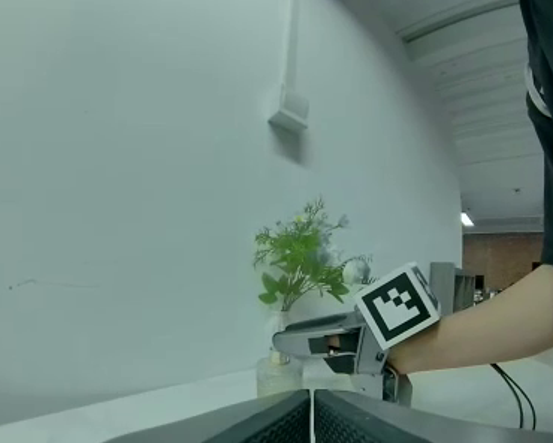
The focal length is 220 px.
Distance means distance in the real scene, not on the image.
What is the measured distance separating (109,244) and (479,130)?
2984mm

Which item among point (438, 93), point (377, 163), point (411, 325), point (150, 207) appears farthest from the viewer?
point (438, 93)

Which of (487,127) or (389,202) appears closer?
(389,202)

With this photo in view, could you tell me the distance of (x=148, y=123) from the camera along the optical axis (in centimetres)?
39.7

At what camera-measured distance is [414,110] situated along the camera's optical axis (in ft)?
3.808

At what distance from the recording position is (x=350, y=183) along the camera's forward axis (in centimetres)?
67.7

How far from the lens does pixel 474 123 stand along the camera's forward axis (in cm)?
181.6

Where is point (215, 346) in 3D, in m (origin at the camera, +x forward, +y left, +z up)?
(0.378, 0.121, -0.227)

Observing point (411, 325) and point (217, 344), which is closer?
point (411, 325)

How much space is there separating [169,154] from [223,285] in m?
0.258

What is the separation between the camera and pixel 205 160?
0.445 meters

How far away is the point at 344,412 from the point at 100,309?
389mm

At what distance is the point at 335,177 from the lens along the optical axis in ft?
2.110

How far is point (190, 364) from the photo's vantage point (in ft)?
1.136

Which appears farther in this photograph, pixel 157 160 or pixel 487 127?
pixel 487 127

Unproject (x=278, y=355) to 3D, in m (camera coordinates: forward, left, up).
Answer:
(0.261, 0.001, -0.173)

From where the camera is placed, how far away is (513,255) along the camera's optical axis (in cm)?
252.1

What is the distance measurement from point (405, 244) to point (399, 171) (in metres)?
0.315

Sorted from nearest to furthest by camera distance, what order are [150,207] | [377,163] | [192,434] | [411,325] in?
[192,434], [411,325], [150,207], [377,163]

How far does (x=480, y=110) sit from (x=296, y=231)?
2591 millimetres

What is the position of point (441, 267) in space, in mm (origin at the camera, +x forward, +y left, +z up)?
(969, -853, -198)

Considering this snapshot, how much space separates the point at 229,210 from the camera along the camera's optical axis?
0.453 m

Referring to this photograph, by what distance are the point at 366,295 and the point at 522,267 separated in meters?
4.453
